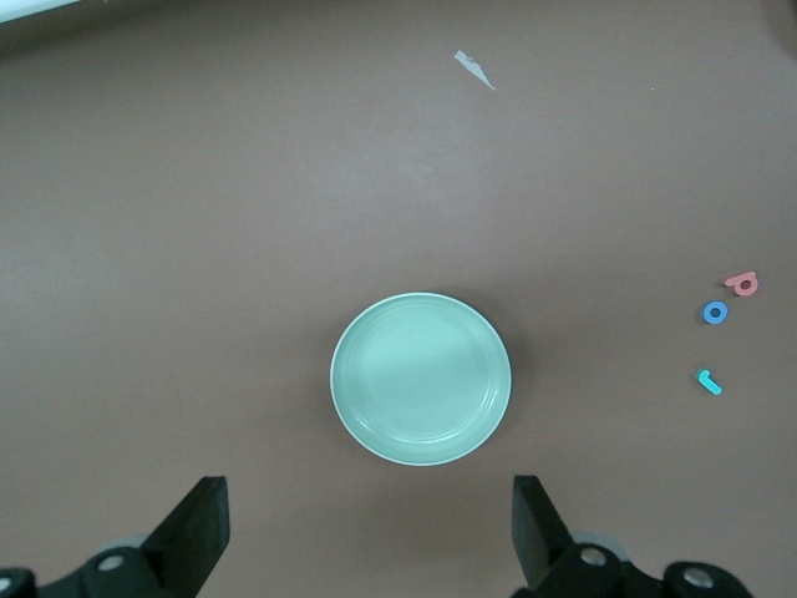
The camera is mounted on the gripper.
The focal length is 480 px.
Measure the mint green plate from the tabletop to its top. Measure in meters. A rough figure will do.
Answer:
0.02 metres
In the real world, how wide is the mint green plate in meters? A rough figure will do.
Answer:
0.20 metres
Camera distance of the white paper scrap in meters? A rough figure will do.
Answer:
0.50 metres
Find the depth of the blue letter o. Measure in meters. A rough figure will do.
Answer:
0.52 metres
